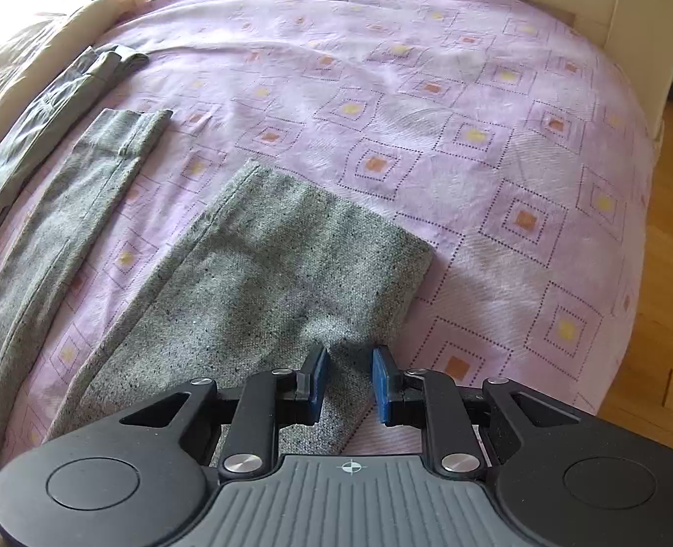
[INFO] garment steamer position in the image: Not in this picture.
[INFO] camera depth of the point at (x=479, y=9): 0.253 m.
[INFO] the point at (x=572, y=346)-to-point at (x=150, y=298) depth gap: 0.049 m.
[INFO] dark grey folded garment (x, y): (x=53, y=109)
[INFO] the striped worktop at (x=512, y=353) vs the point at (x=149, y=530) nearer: Not in frame.
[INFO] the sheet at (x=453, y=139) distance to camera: 0.187 m.
